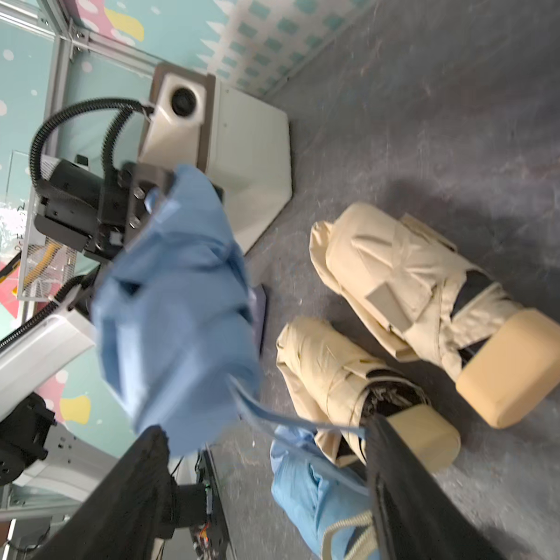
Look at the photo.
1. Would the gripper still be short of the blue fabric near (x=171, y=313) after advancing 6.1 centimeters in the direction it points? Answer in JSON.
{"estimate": false}
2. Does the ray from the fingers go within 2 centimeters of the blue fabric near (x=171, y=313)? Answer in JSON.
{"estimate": false}
